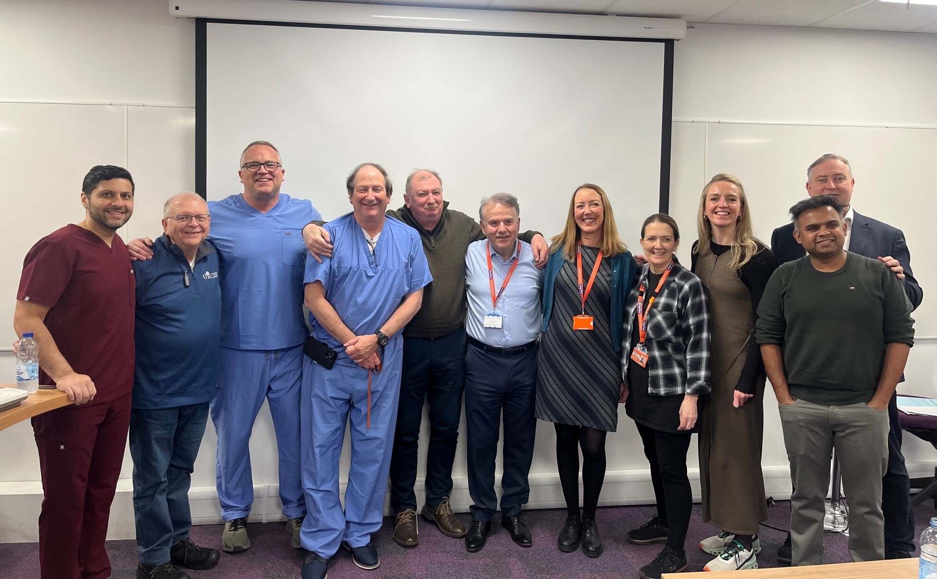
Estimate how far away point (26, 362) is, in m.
1.939
